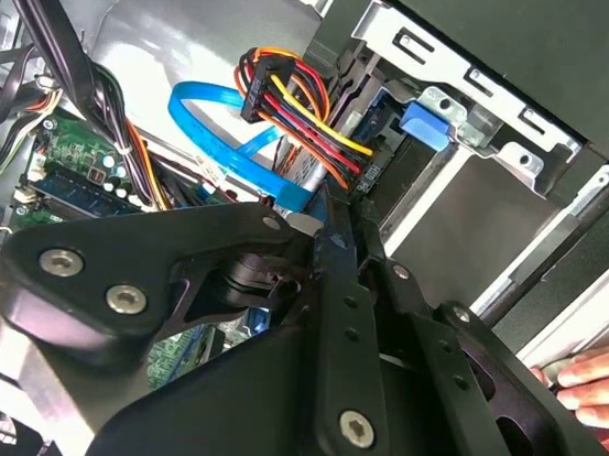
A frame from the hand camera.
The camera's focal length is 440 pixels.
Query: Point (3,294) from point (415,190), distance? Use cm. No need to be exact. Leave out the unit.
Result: 13
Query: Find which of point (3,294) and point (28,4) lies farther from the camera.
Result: point (28,4)
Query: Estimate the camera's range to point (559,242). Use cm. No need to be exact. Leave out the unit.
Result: 15
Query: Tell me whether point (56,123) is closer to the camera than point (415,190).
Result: No
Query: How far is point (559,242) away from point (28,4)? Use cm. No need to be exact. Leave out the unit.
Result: 21
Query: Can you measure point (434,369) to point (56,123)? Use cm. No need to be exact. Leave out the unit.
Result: 30
